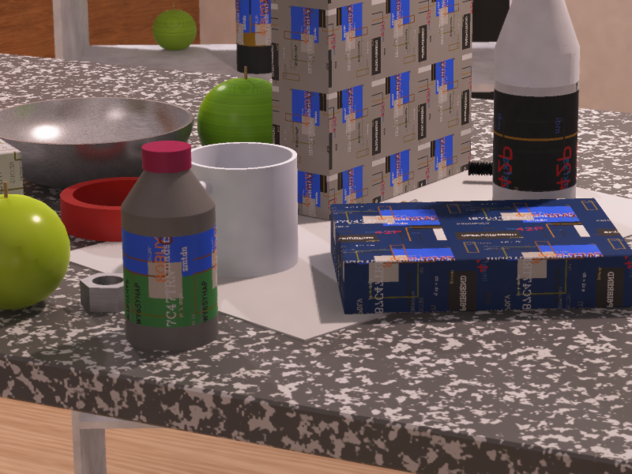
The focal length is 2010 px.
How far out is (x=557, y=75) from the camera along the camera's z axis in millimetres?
1400

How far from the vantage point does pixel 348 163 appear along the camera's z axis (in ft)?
4.945

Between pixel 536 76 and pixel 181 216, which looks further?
pixel 536 76

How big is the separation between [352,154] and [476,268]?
25.2 cm

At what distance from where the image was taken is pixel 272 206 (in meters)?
1.360

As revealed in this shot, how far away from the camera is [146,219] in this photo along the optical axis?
1.207 meters

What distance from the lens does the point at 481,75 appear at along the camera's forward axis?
9.298 ft

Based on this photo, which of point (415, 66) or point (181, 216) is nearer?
point (181, 216)

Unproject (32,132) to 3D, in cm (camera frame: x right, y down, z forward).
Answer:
(-23.6, -8.7, 167.7)

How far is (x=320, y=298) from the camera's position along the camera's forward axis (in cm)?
132.1

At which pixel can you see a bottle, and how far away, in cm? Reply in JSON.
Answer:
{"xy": [169, 253], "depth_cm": 121.0}

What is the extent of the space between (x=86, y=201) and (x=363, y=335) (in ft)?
1.128

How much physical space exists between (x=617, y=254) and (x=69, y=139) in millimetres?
574

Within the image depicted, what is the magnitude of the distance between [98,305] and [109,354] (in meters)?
0.082

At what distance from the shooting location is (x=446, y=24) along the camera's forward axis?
1.584 m

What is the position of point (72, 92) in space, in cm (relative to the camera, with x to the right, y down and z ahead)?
(-23.7, -14.0, 195.5)

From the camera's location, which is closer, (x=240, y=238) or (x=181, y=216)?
(x=181, y=216)

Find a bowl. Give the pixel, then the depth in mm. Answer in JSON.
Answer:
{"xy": [89, 128], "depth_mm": 1696}

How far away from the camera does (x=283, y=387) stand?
1.165 meters
